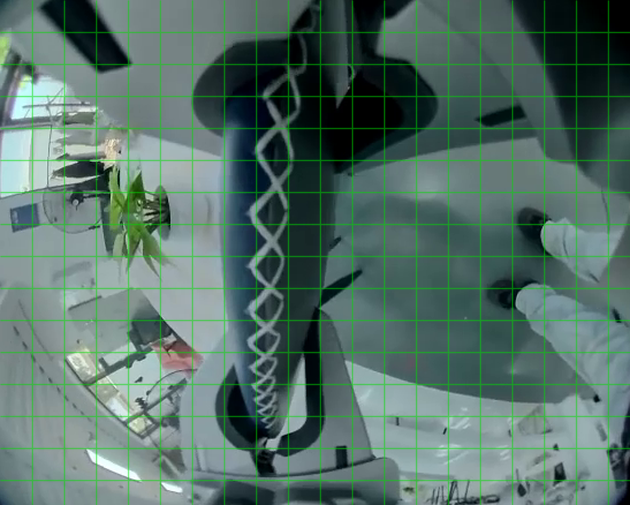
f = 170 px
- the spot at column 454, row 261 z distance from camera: 712mm
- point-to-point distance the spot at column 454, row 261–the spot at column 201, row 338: 989mm
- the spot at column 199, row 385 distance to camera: 76mm
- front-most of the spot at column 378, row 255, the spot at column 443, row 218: the spot at column 443, row 218
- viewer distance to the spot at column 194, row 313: 247mm
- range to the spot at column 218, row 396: 73mm
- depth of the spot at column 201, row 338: 264mm
